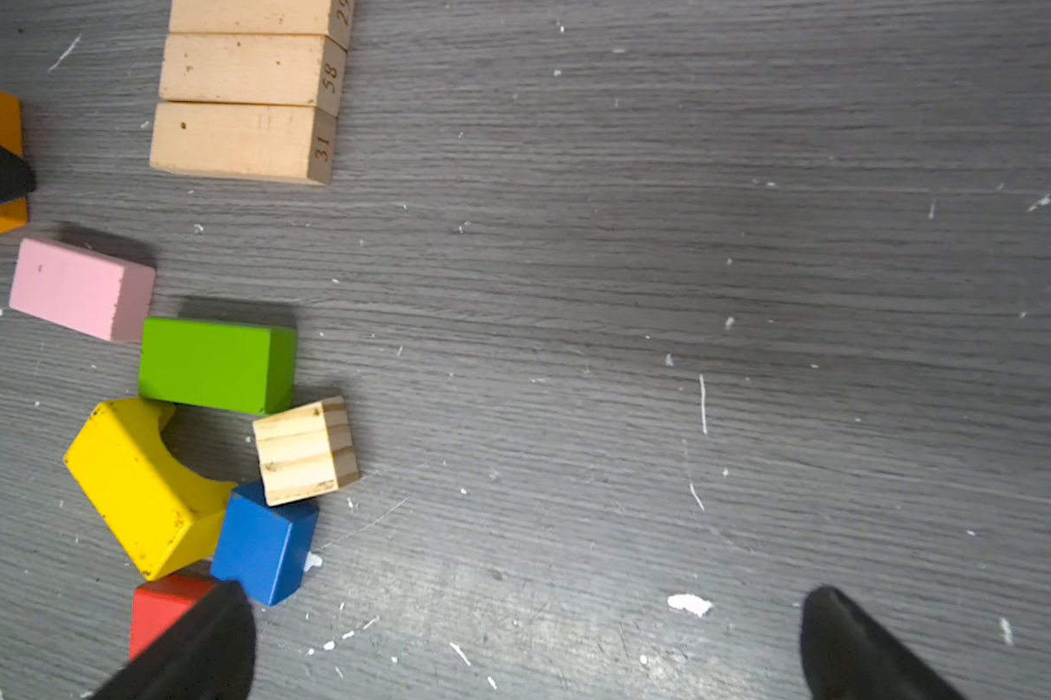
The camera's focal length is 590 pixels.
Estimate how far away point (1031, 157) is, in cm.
15.9
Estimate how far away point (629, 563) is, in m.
0.183
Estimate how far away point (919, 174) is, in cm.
16.7
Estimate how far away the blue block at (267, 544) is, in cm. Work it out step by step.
Actual size ≈ 3.1 cm
Edges: (220, 532), (307, 555)
Apparent size = sqrt((307 - 220)^2 + (555 - 532)^2) = 90 px
Depth = focal length * actual size / apparent size = 590 * 3.1 / 90 = 20.3 cm
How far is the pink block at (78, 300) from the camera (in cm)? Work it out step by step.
Actual size ≈ 3.0 cm
Edges: (71, 329), (91, 252)
Apparent size = sqrt((91 - 71)^2 + (329 - 252)^2) = 80 px
Depth = focal length * actual size / apparent size = 590 * 3.0 / 80 = 22.1 cm
